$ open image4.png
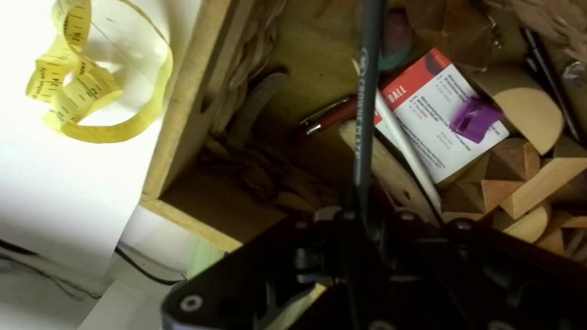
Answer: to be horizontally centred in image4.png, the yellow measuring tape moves right.
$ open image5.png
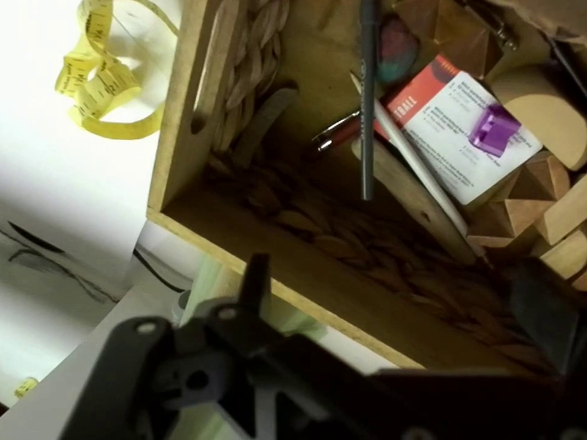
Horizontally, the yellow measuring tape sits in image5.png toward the left.
